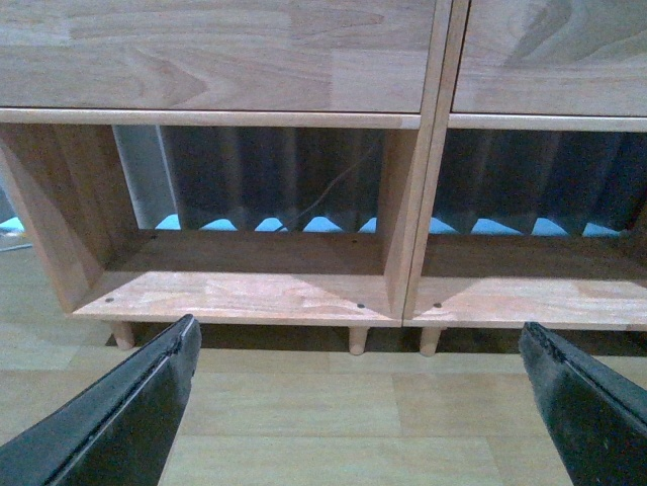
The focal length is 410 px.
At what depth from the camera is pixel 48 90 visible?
48.6 centimetres

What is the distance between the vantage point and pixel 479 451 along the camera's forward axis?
0.624 m

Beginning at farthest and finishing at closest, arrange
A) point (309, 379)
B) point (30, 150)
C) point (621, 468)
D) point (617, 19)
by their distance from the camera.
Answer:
point (309, 379), point (30, 150), point (617, 19), point (621, 468)

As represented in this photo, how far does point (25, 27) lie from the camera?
45.1cm

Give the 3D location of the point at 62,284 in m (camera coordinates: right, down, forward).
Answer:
(-0.449, 0.061, 0.688)

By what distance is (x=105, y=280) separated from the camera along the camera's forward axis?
775mm

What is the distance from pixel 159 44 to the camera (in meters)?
0.454

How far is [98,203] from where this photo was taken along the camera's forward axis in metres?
0.764

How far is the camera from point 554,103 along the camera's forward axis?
0.480 metres

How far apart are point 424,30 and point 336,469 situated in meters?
0.596

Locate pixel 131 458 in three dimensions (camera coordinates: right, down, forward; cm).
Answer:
(-3.5, 3.9, 7.4)

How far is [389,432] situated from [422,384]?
0.116 meters

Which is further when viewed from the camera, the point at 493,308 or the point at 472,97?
the point at 493,308

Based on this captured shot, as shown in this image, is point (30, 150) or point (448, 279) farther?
point (448, 279)

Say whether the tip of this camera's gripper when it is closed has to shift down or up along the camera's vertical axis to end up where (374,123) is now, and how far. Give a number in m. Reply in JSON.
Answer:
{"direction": "up", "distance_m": 0.175}

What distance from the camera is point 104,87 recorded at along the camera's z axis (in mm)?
481

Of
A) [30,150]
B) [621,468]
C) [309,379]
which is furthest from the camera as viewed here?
[309,379]

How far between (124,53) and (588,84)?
54.2 cm

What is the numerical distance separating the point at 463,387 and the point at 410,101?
50.8 centimetres

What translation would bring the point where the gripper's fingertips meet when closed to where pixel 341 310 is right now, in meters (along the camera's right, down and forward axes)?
(0.024, 0.091, 0.637)

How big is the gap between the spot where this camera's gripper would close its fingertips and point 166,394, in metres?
0.046

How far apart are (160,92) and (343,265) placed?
48.2cm

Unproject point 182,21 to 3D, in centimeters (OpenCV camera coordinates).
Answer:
(-15.6, -25.0, 44.2)

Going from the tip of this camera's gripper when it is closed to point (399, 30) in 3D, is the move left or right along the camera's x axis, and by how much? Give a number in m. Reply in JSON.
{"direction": "right", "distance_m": 0.075}

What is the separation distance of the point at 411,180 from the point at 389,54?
0.168 m

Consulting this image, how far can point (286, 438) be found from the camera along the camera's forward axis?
0.639m
